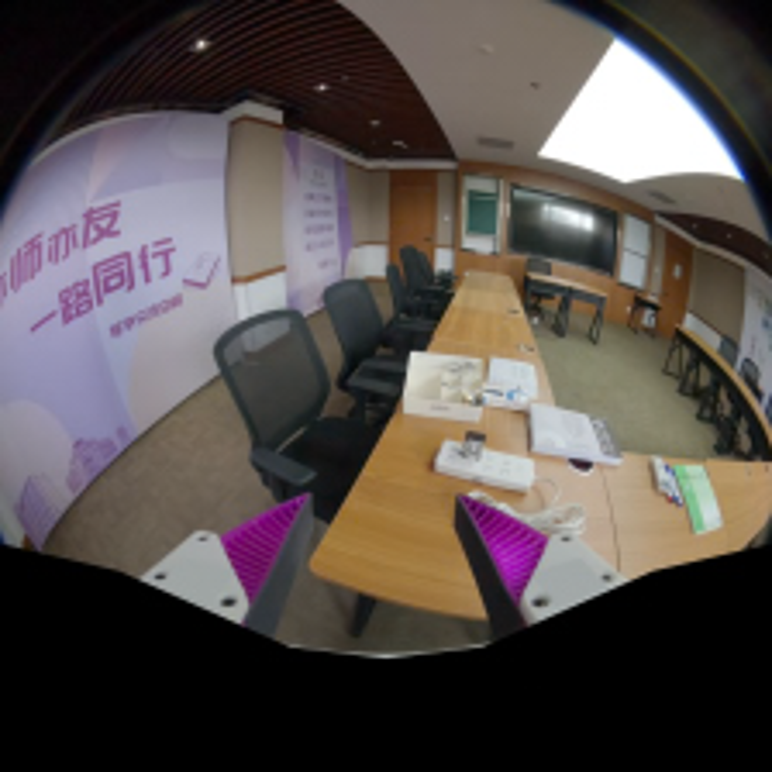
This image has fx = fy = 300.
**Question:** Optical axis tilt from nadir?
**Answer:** About 59 deg

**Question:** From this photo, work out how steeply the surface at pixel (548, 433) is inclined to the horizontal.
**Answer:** About 1 deg

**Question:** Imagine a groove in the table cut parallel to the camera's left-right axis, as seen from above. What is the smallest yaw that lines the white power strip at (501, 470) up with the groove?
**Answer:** About 20 deg

